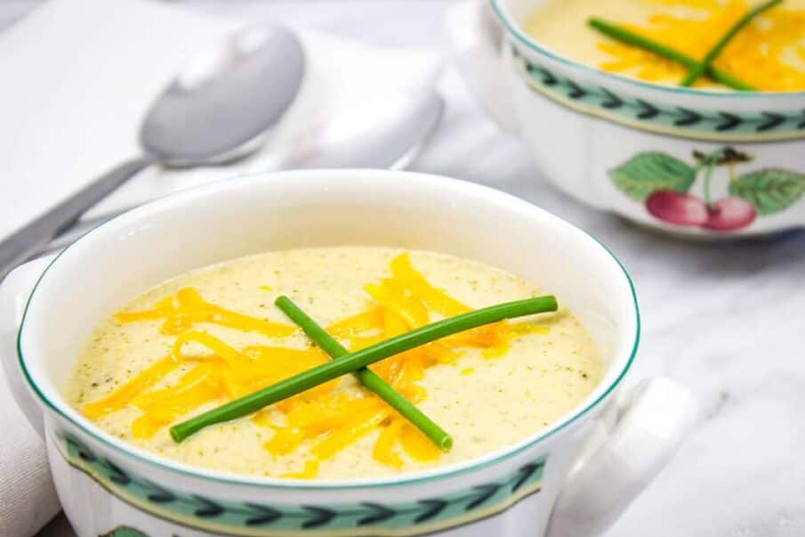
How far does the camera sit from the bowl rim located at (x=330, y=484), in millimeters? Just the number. 371
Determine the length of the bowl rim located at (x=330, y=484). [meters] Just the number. 0.120
